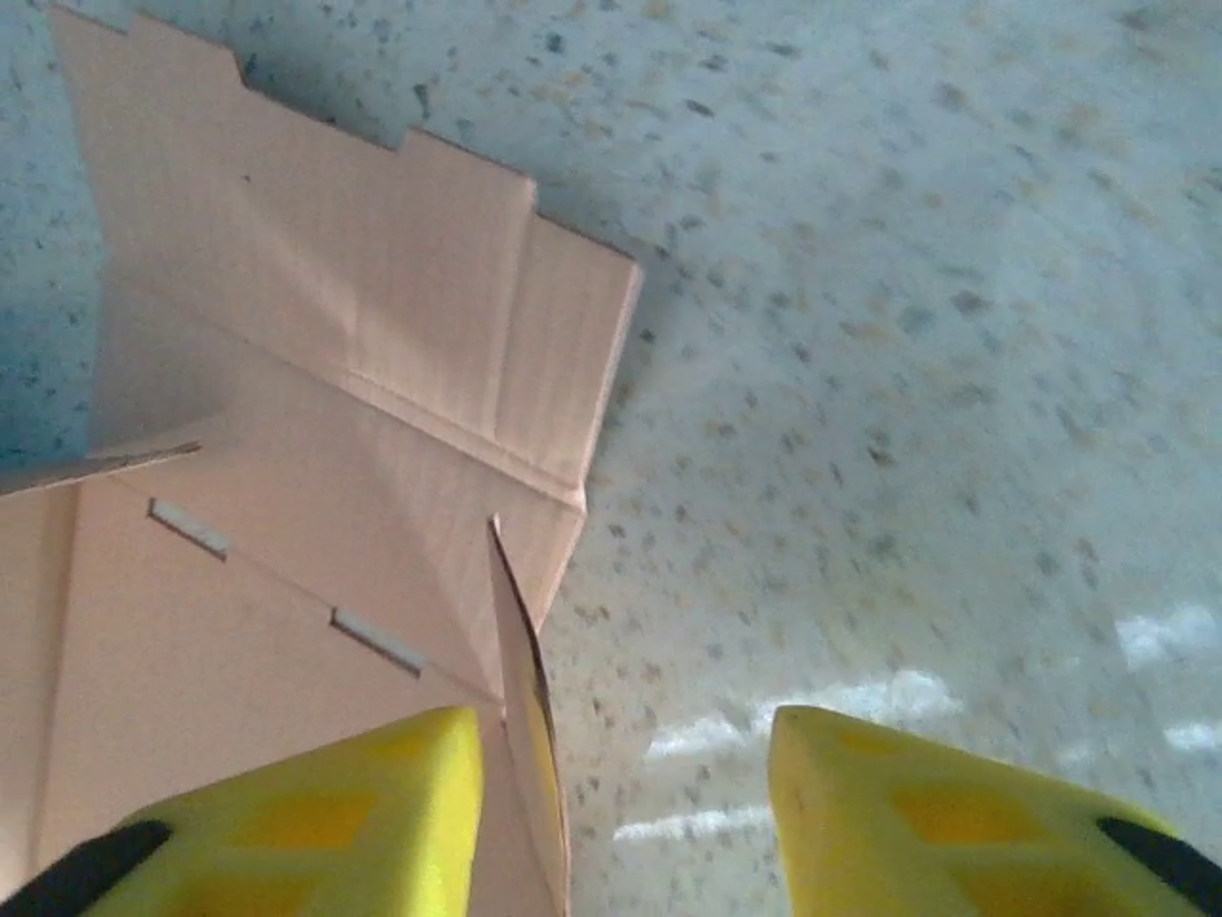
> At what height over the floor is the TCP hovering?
Around 28 mm
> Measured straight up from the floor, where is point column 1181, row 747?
Around 0 mm
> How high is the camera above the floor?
Around 105 mm
